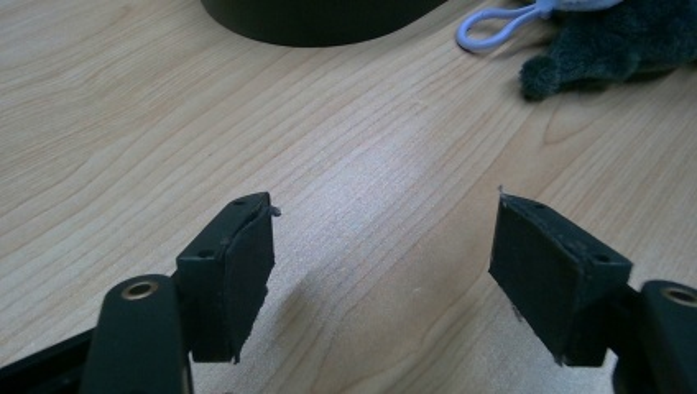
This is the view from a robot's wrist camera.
Operator: Distance from camera to the spot at (x=74, y=69) minus distance to the spot at (x=433, y=286): what is it? Roughly is fine.
Robot: Approx. 6 centimetres
Operator: the spot at (x=316, y=169) further from lens than the spot at (x=444, y=270)
(yes/no)
Robot: Yes
Operator: What's the camera depth reading for the light wooden table at (x=165, y=123)? Roughly is fine.
Robot: Approx. 16 centimetres
Operator: Which is the more distant of the spot at (x=636, y=301) and the spot at (x=114, y=164)?
Robot: The spot at (x=114, y=164)
Operator: What depth would a depth sensor at the camera report for the spot at (x=559, y=166)? Roughly is fine.
Robot: Approx. 14 centimetres
